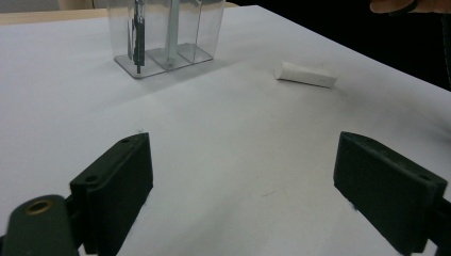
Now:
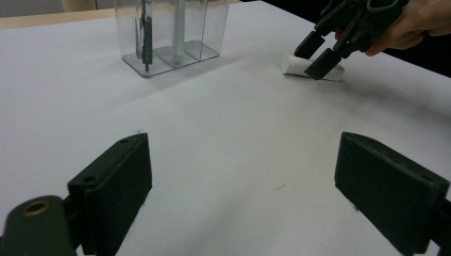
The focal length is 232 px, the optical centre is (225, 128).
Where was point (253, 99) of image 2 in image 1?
[246, 104]
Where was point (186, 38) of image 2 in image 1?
[180, 41]
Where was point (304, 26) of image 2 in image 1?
[300, 32]
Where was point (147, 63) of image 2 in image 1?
[139, 64]
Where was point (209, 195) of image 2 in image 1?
[198, 201]
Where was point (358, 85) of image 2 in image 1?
[351, 92]
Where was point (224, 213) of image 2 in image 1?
[214, 220]
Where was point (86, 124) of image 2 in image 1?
[74, 125]
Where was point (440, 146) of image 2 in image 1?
[429, 154]
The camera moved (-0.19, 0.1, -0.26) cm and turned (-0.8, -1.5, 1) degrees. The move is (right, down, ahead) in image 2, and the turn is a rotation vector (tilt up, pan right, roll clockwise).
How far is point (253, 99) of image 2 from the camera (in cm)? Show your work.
Same point in image 1: (246, 104)
Lens distortion: small
Corrected for the turn = (246, 104) rotated by (0.8, 1.5, -1) degrees = (252, 100)
Parallax in x = 252 - 253 = -1 px, too small to triangulate
Depth: about 27.8 cm
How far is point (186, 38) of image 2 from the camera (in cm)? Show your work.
Same point in image 1: (180, 41)
Lens distortion: small
Corrected for the turn = (180, 41) rotated by (0.8, 1.5, -1) degrees = (185, 38)
Parallax in x = 185 - 186 = -1 px, too small to triangulate
Depth: about 27.5 cm
